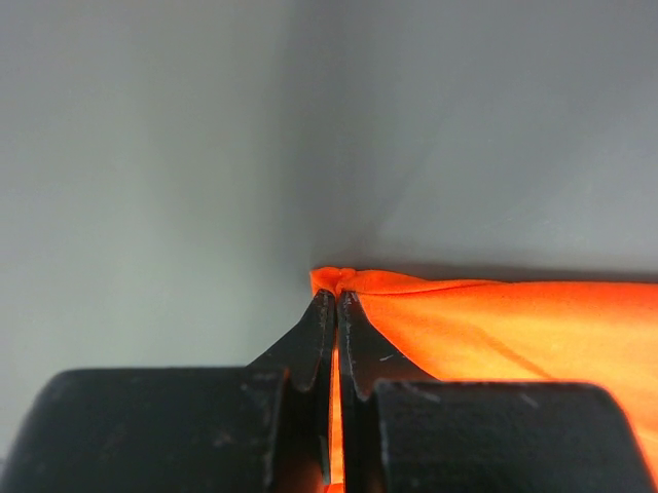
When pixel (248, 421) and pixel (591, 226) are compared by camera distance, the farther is pixel (591, 226).
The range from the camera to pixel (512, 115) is 109 millimeters.
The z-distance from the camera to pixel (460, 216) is 128 millimeters.
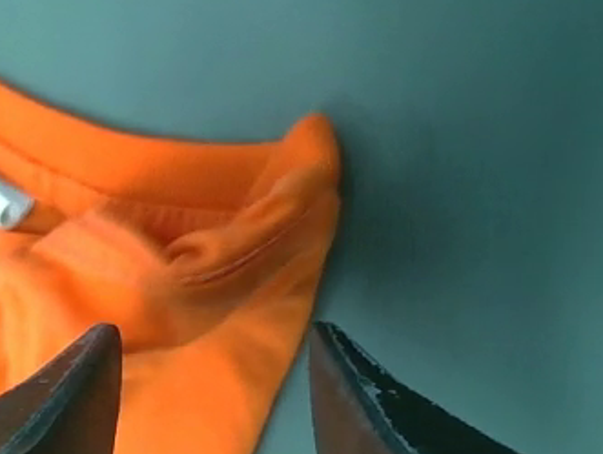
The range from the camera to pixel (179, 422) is 177 millimeters.
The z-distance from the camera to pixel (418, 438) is 92 millimeters.
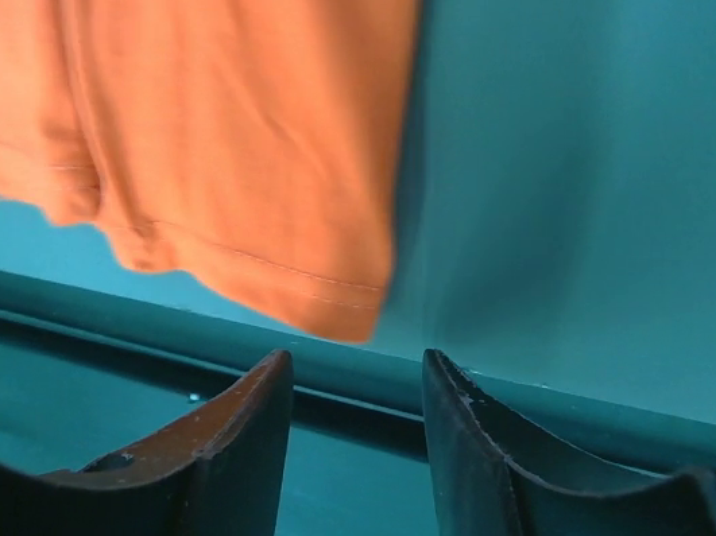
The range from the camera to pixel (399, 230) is 140 millimeters.
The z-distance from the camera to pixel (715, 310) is 118 millimeters.
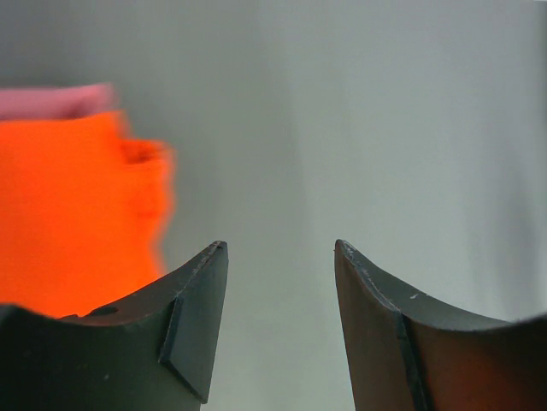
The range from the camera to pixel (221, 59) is 248 millimeters.
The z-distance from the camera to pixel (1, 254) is 166 millimeters.
